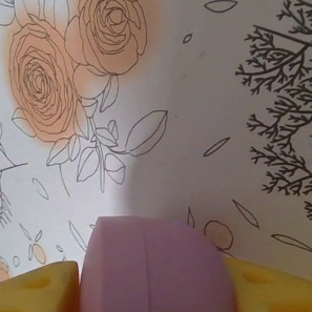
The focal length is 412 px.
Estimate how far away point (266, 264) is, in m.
0.096
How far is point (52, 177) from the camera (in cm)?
15.1
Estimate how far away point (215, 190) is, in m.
0.100
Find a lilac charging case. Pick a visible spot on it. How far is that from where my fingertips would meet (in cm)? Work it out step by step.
Where the fingertips would meet: pixel (146, 278), depth: about 9.3 cm
Lilac charging case: pixel (154, 296), depth: about 7.1 cm
Forward = object depth - fingertip depth = 7.1 - 9.3 = -2.2 cm
Right of the fingertips: about 0.1 cm
Down from the fingertips: about -0.5 cm
Distance = sqrt(forward^2 + right^2 + down^2) = sqrt((-2.2)^2 + 0.1^2 + (-0.5)^2) = 2.3 cm
